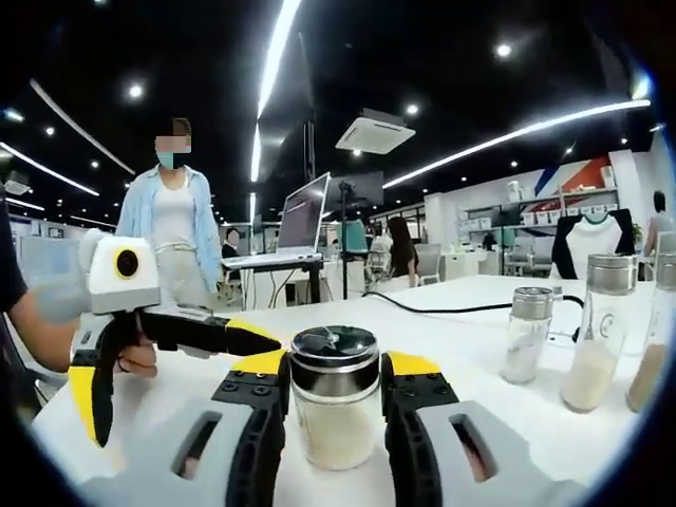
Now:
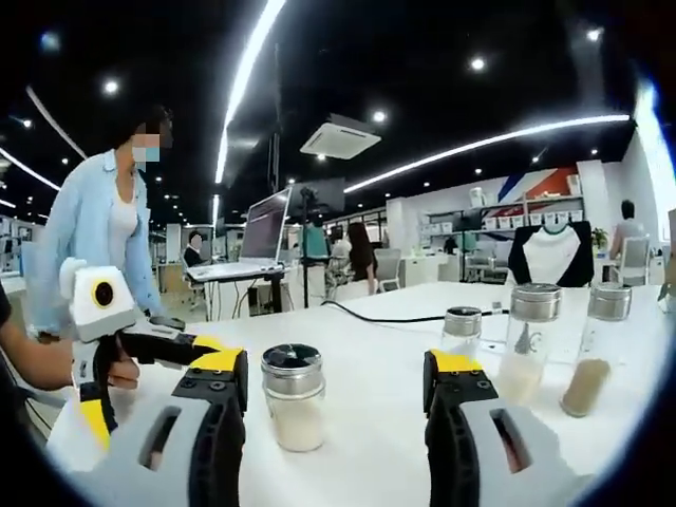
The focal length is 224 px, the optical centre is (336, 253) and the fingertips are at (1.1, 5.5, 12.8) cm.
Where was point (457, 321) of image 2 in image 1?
[528, 301]
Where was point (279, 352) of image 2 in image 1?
[316, 335]
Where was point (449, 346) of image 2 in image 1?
[515, 336]
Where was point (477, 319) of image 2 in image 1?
[548, 299]
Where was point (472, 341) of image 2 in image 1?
[541, 329]
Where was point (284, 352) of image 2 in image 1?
[323, 335]
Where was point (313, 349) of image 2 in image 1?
[363, 332]
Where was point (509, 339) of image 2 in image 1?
[583, 323]
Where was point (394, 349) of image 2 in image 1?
[446, 341]
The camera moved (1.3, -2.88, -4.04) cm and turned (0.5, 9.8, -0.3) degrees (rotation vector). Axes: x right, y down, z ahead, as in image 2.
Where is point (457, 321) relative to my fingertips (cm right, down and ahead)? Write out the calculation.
In image 1: (528, 301)
Lens distortion: large, but it mostly cancels out here
Without the rotation = (528, 301) rotated by (-0.5, -9.8, 0.3) degrees = (470, 298)
Disparity in y = 298 - 321 = -23 px
Pixels from centre = 298 - 253 = 45 px
Depth = (focal length * move down - pixels from centre * move ahead) / disparity = (224 * (-2.88) - 45 * (-4.04)) / (-23) = (-645.12 - (-181.8)) / (-23) = -463.32 / (-23) = 20.1 cm
Right of the camera: about 12.7 cm
Down from the camera: about 7.2 cm
From the fingertips = (right, down, depth) - fingertips = (12.7, 7.2, 20.1) - (1.1, 5.5, 12.8) = (11.6, 1.7, 7.3) cm
Would the fingertips close on that exact spot? no
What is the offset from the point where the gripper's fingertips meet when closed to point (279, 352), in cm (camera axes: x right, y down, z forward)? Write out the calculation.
In image 1: (316, 335)
Lens distortion: too large to triangulate
Depth by eye: about 14.7 cm
Right of the camera: about -4.1 cm
Down from the camera: about 7.2 cm
From the fingertips = (right, down, depth) - fingertips = (-4.1, 7.2, 14.7) - (1.1, 5.5, 12.8) = (-5.2, 1.7, 1.9) cm
Would the fingertips close on that exact spot? no
